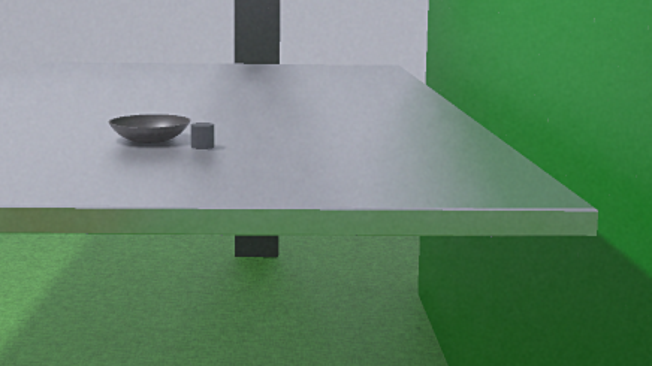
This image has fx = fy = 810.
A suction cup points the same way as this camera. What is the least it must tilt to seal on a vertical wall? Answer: 14 deg
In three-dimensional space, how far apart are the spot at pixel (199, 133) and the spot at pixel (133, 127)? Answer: 9 cm
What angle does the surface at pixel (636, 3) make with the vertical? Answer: 0 deg
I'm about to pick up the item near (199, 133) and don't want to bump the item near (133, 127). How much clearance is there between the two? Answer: 2 cm
